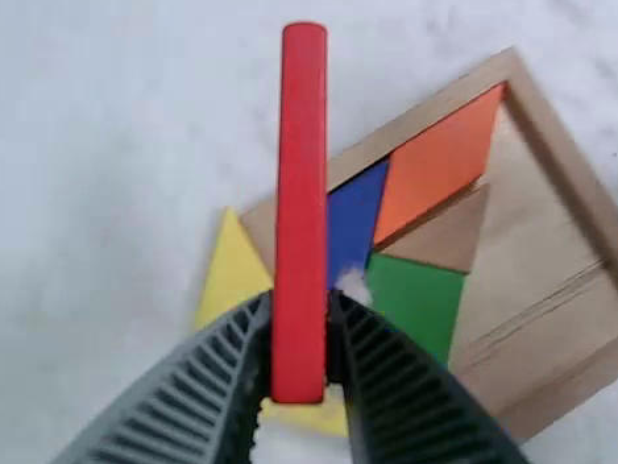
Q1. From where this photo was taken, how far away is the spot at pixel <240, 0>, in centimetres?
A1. 23.4 cm

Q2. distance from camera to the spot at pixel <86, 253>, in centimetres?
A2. 22.8 cm

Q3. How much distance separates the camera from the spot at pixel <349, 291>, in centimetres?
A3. 21.9 cm

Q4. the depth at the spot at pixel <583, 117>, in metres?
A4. 0.228 m

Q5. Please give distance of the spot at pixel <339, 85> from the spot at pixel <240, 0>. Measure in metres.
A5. 0.052 m

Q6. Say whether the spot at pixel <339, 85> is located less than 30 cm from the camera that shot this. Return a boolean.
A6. true

